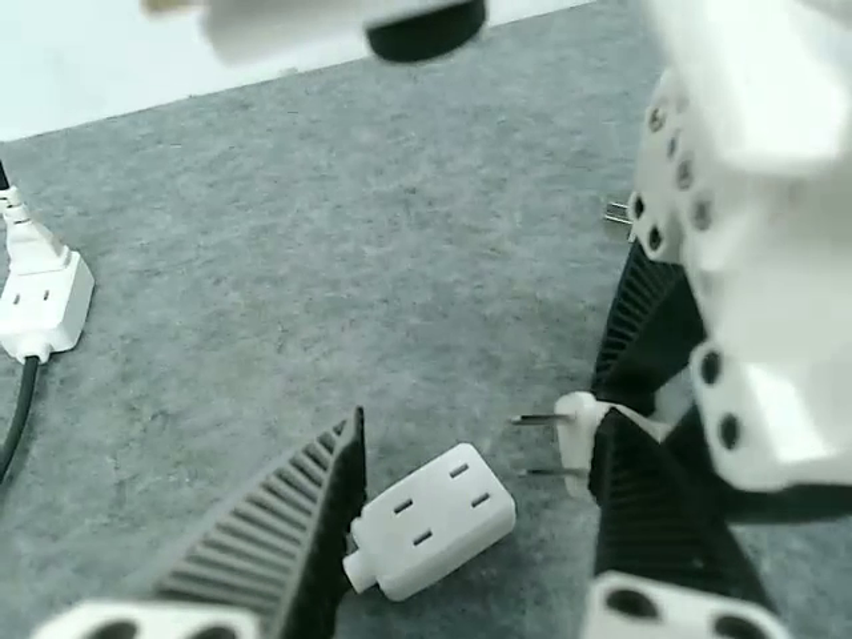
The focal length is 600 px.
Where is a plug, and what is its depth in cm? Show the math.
Position in the image: (450, 509)
Edges: (349, 577), (497, 479)
Size in pixels = √((497 - 349)² + (577 - 479)²) = 178 px
Real size ≈ 4.9 cm
Distance from the camera = focal length · real size / size in pixels = 600 · 4.9 / 178 = 16.5 cm
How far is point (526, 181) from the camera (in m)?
0.25
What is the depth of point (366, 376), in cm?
20.2
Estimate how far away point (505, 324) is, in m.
0.21
